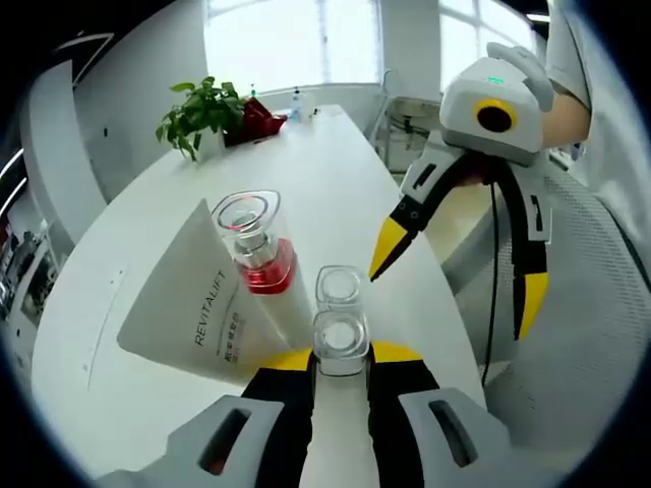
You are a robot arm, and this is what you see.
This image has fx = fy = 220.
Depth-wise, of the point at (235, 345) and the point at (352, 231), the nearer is the point at (235, 345).
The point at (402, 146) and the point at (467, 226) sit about 40.5 inches from each other.
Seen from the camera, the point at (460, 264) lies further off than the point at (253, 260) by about 5.6 inches.
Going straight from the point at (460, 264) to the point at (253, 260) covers 10.3 inches.
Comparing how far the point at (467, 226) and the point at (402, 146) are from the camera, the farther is the point at (402, 146).
